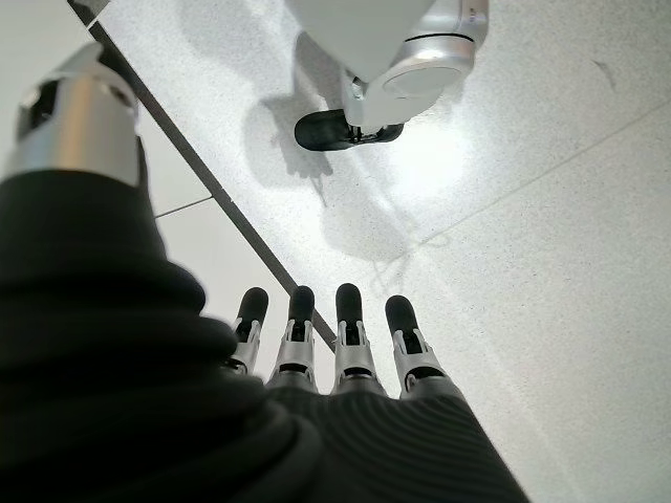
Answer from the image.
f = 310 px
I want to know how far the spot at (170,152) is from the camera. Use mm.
~499 mm.
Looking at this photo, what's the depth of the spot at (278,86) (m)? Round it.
~0.55 m.
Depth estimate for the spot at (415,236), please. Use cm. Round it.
~60 cm.
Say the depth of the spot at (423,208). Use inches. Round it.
~23 in.
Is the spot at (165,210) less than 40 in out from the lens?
Yes.
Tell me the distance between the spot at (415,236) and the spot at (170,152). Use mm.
~458 mm.
